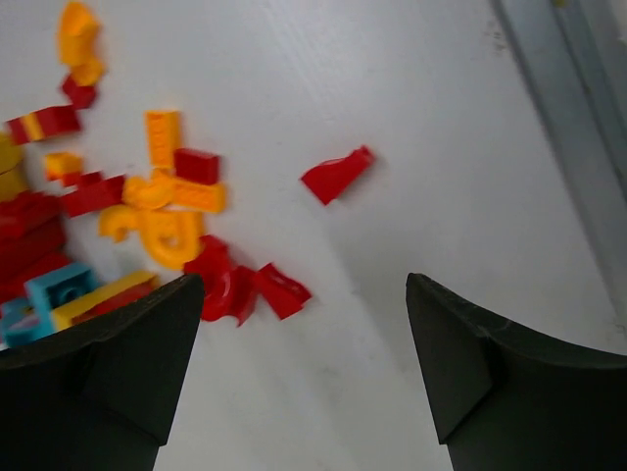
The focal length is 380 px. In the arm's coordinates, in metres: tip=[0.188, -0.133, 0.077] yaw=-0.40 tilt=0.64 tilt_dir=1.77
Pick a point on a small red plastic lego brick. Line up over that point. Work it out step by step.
Small red plastic lego brick: pixel (327, 181)
Spot straight below the gripper: (353, 228)
Gap right in the picture ≈ -0.009 m
Gap up in the picture ≈ 0.028 m
Picture right, in the arm's axes = (cos(yaw), sin(yaw)) = (cos(-0.40), sin(-0.40)) = (0.921, -0.389)
Picture up, in the arm's axes = (-sin(yaw), cos(yaw)) = (0.389, 0.921)
Move = gap right * picture right + gap up * picture up = -0.009 * (0.921, -0.389) + 0.028 * (0.389, 0.921) = (0.003, 0.029) m
Target = tip + move = (0.188, -0.133) + (0.003, 0.029) = (0.191, -0.104) m
Distance to move = sqrt(0.003^2 + 0.029^2) = 0.029 m
Already lined up (within 0.02 m)? 0.029 >= 0.02, so no
